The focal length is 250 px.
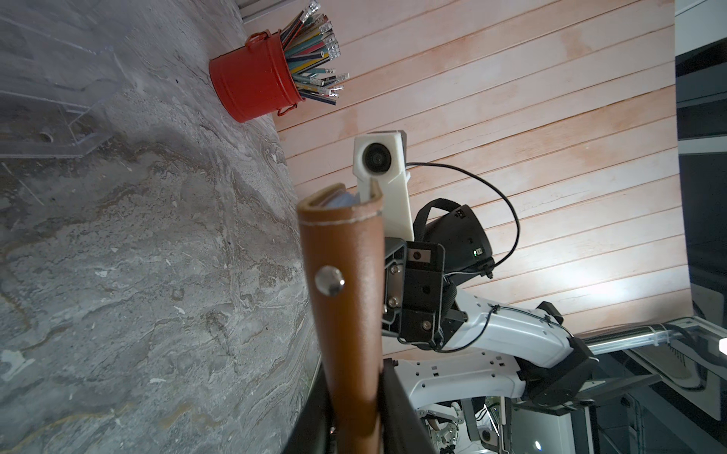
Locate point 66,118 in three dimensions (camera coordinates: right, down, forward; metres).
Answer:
(-0.206, -0.078, 0.181)

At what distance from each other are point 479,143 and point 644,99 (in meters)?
0.387

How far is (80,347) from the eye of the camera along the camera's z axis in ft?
0.516

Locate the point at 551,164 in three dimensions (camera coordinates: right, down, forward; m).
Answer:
(0.504, -0.171, 0.658)

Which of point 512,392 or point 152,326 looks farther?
point 512,392

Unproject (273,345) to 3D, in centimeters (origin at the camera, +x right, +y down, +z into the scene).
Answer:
(-12.0, 15.0, 36.7)

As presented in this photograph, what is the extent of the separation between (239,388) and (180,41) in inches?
16.09

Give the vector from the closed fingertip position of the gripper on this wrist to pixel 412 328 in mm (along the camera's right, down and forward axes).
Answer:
(42, 13, 92)

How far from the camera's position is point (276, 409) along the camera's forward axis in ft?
1.107

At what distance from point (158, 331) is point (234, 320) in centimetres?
9.7

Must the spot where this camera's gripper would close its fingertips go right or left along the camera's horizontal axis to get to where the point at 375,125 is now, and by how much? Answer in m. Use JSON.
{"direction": "right", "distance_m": 0.050}

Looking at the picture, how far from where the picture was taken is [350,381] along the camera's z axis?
0.225 feet

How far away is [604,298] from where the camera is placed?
2.405ft

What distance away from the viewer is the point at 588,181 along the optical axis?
2.168 feet

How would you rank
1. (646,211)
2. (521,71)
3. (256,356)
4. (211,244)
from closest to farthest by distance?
(211,244) → (256,356) → (521,71) → (646,211)

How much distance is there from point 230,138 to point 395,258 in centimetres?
34.5

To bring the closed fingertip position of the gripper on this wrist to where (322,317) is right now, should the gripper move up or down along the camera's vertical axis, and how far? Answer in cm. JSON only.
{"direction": "up", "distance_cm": 3.1}

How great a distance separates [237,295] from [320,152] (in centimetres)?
45.8

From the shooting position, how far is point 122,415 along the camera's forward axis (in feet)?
0.556

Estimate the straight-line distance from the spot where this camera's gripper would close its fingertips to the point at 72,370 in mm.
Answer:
179

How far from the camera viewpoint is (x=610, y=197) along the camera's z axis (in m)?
0.667

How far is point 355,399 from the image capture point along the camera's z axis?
0.071 m

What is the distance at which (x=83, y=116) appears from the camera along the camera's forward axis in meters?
0.192

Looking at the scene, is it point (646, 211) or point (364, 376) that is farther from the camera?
point (646, 211)

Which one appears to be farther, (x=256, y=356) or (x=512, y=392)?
(x=512, y=392)

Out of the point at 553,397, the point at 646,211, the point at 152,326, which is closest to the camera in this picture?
the point at 152,326

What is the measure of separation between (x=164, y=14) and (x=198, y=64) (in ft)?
0.182
